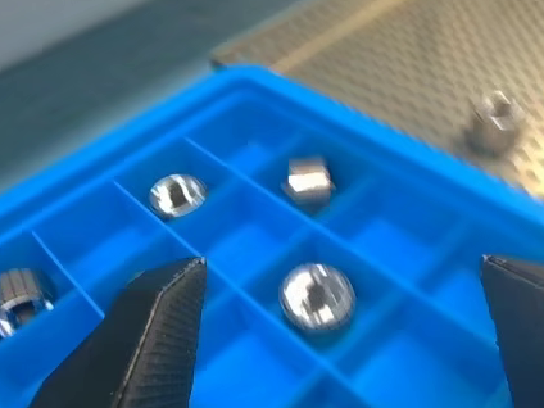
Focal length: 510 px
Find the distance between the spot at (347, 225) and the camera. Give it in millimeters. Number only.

272

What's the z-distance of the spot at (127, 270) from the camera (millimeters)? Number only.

252

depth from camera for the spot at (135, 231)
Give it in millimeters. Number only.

296

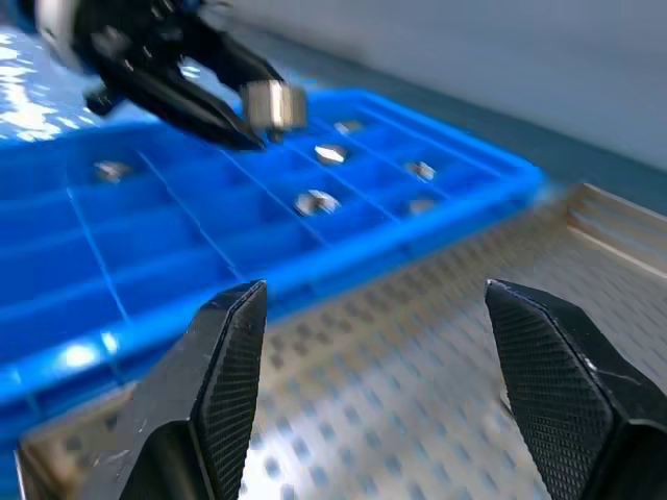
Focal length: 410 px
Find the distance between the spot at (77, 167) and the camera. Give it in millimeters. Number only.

310

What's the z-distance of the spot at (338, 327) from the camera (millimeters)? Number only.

233

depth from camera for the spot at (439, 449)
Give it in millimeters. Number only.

185

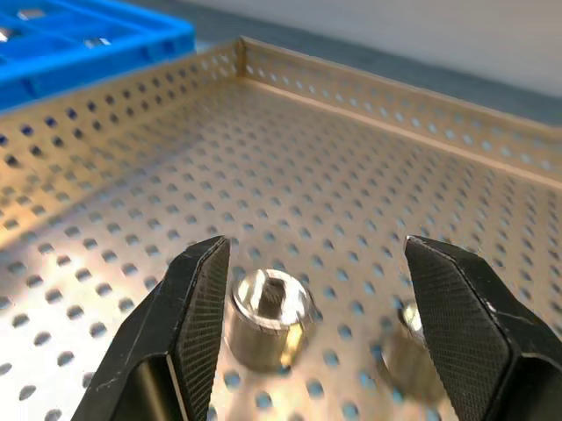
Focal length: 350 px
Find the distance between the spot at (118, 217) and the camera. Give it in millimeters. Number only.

200

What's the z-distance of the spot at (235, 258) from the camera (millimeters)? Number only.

187

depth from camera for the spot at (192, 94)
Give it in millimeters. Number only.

319

